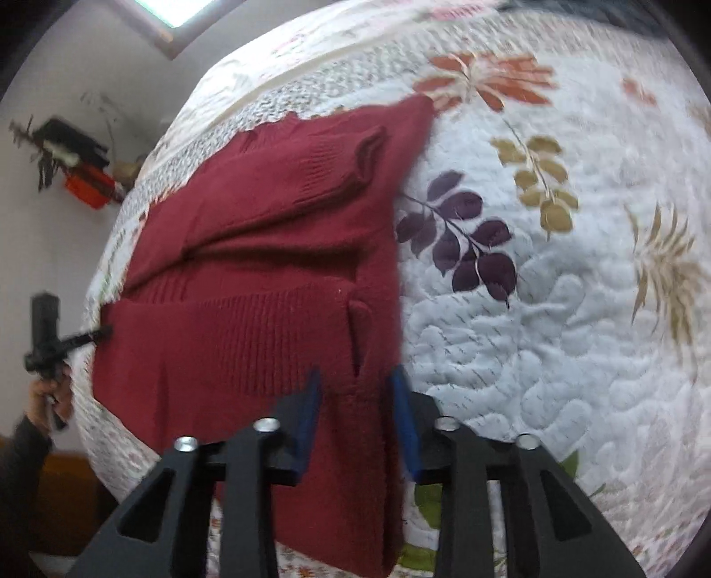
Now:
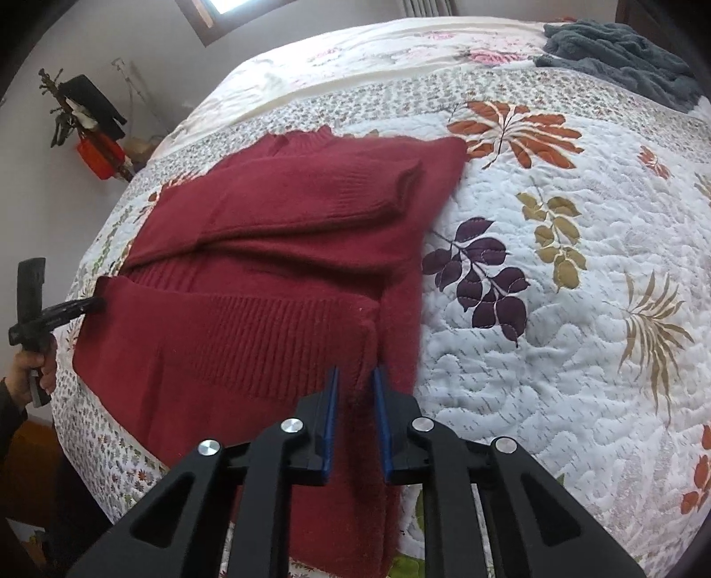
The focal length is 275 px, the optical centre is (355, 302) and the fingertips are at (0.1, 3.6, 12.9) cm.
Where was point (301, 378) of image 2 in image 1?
[285, 370]
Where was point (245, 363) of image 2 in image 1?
[234, 362]
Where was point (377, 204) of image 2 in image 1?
[341, 178]
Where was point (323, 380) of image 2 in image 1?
[304, 370]
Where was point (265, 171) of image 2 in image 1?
[237, 169]
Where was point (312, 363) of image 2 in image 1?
[292, 354]
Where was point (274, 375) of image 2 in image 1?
[259, 370]
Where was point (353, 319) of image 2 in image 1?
[327, 303]
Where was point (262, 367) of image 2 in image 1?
[249, 364]
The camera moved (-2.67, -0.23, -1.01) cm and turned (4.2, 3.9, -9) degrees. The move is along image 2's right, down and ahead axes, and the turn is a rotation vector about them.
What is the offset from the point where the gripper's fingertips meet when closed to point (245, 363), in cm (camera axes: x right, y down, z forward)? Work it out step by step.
Match in image 1: (234, 362)
Lens distortion: too large to triangulate
Depth by eye ≈ 17.2 cm
Right of the camera ≈ -7.5 cm
Down from the camera ≈ 4.1 cm
Offset = (right, down, depth) − fingertips = (-7.5, 4.1, 17.2) − (0.1, 3.6, 12.9) = (-7.6, 0.5, 4.3) cm
Between the fingers? no
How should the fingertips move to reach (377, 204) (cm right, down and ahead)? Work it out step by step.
Match in image 1: (341, 178)
Lens distortion: small
Corrected for the turn = (341, 178) rotated by (-4.2, -3.9, 9) degrees = (340, 199)
Disparity in x = 340 − 377 = -37 px
Pixels from centre = 340 − 355 = -15 px
Depth = (focal length × move right − pixels from centre × move ahead) / disparity = (275 × (-2.67) − (-15) × (-1.01)) / (-37) = (-734.25 − 15.15) / (-37) = -749.4 / (-37) = 20.3 cm
Right of the camera ≈ 1.7 cm
Down from the camera ≈ -7.6 cm
Offset = (right, down, depth) − fingertips = (1.7, -7.6, 20.3) − (0.1, 3.6, 12.9) = (1.6, -11.2, 7.4) cm
Between the fingers? no
